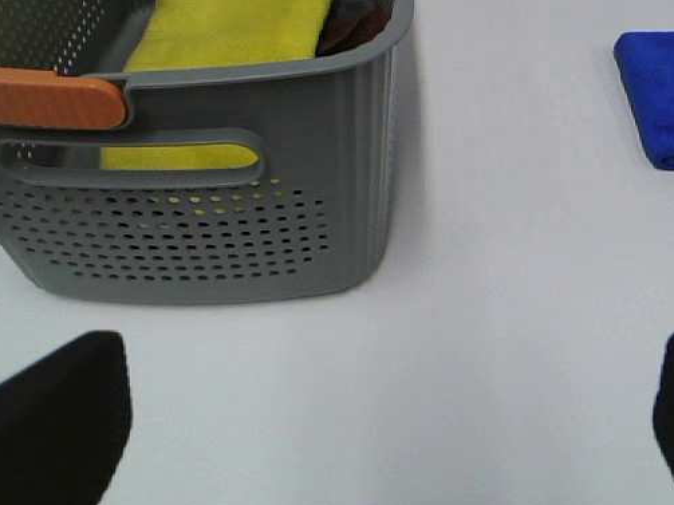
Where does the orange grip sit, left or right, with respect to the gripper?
Left.
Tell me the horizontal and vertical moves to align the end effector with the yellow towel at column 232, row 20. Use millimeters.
121 mm left, 22 mm up.
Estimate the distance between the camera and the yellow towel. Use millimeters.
515 mm.
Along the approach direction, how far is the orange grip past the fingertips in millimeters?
151 mm.
